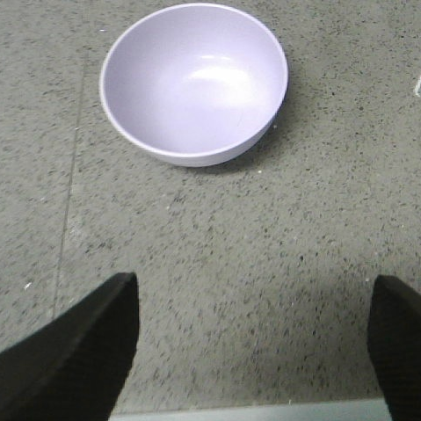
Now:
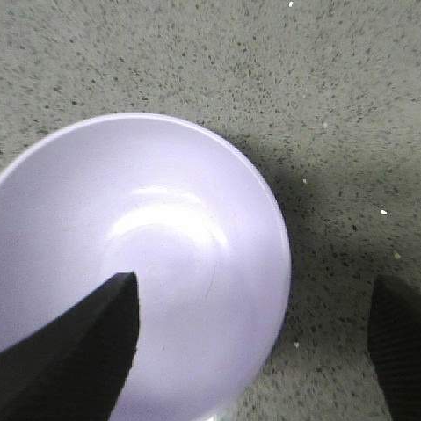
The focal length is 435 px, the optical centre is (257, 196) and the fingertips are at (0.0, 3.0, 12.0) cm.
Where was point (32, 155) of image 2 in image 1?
[143, 22]
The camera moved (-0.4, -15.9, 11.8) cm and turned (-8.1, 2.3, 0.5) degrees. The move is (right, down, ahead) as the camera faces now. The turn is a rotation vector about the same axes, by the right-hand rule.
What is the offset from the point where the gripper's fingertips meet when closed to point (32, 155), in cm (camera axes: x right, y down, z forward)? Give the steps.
Same point in image 1: (143, 22)
Lens distortion: small
Corrected for the turn = (143, 22) rotated by (8.1, -2.3, -0.5) degrees = (113, -56)
Disparity in y = -56 - 155 = -211 px
Pixels from centre = -56 - 196 = -252 px
Depth = (focal length * move down - pixels from centre * move ahead) / disparity = (435 * (-15.9) - (-252) * 11.8) / (-211) = (-6916.5 - (-2973.6)) / (-211) = -3942.9 / (-211) = 18.7 cm
Right of the camera = (x - centre x) * depth / focal length = (32 - 257) * 18.7 / 435 = -9.7 cm
Down from the camera = (y - centre y) * depth / focal length = (155 - 196) * 18.7 / 435 = -1.8 cm
Offset = (right, down, depth) - fingertips = (-9.7, -1.8, 18.7) - (0.0, 3.0, 12.0) = (-9.7, -4.8, 6.7) cm
Between the fingers? no
